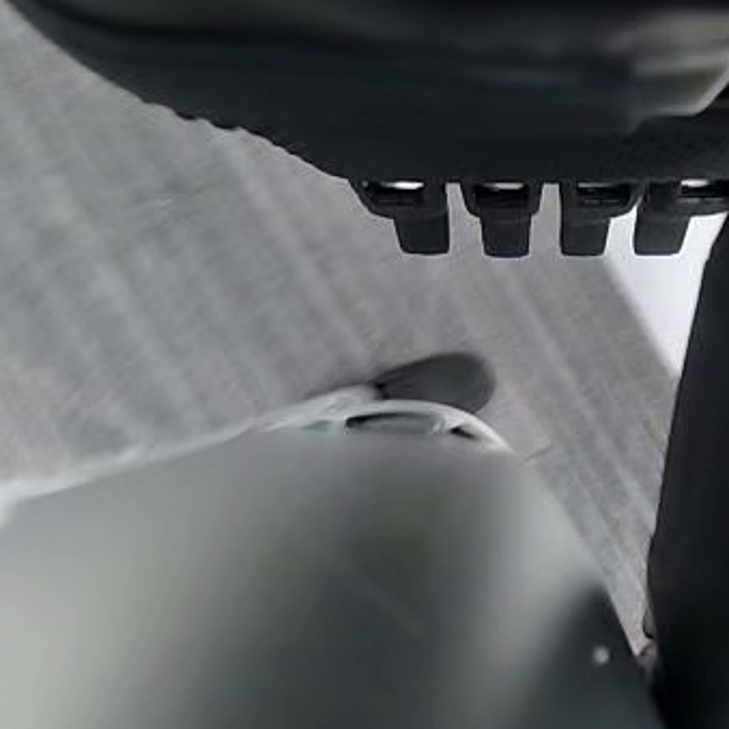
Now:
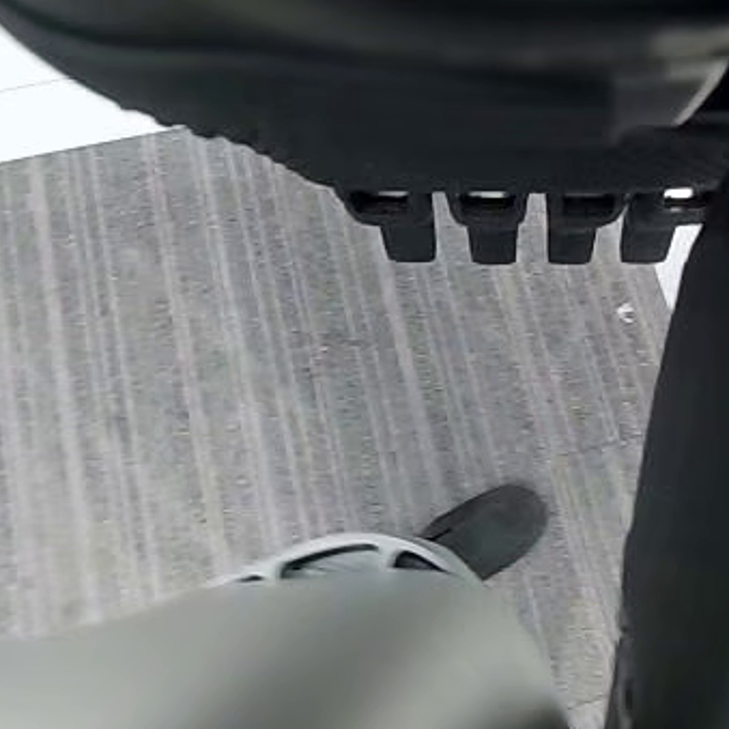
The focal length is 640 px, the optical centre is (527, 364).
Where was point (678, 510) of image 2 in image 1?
on the gripper
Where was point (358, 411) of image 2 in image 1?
[229, 253]
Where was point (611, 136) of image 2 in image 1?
on the gripper
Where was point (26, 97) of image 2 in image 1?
out of view
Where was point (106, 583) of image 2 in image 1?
[14, 483]
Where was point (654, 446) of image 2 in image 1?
on the gripper
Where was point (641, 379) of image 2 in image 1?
hidden
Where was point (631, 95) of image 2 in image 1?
on the gripper
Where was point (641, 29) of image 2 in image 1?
on the gripper
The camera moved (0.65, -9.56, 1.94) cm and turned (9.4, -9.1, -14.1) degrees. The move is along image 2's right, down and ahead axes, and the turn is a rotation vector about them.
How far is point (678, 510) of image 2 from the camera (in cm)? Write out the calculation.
Same point in image 1: it moves with the camera, so can't triangulate
Estimated depth ≈ 6.1 cm
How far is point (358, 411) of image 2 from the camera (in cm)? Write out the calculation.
Same point in image 1: (229, 253)
Lens distortion: small
Without the rotation = (229, 253) rotated by (-9.4, 9.1, 14.1) degrees = (370, 310)
Parallax in y = 310 - 411 = -101 px
Pixels from centre = 310 - 364 = -54 px
Depth = (focal length · move down - pixels from centre · move ahead) / parallax = (640 · (-9.56) - (-54) · 1.94) / (-101) = (-6118.4 - (-104.76)) / (-101) = -6013.64 / (-101) = 59.5 cm
